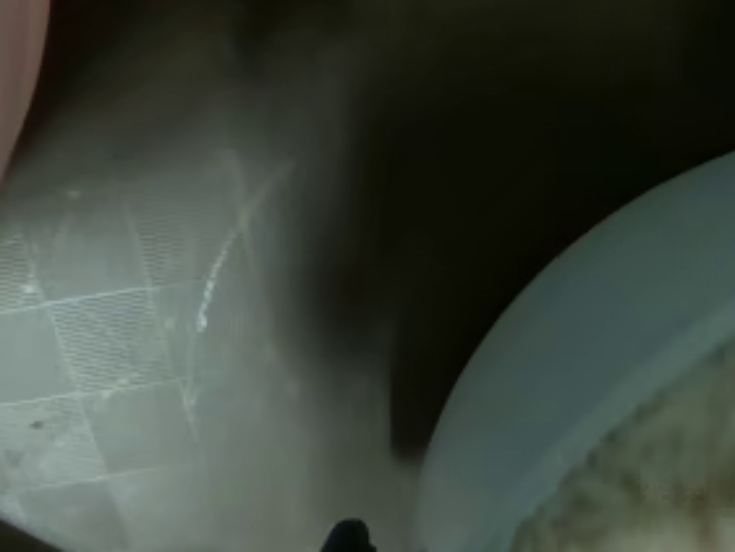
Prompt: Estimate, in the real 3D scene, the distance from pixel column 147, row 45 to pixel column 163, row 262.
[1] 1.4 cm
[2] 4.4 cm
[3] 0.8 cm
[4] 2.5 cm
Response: 4

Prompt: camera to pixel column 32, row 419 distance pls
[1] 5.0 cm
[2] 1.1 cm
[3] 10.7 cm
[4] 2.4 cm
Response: 3

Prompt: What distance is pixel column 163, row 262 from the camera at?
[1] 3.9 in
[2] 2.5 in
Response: 1

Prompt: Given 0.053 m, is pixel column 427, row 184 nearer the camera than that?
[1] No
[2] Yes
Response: 1

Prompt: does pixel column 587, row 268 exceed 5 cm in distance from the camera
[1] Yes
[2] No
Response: 1

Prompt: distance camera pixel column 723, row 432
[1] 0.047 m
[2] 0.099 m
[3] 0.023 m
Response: 2

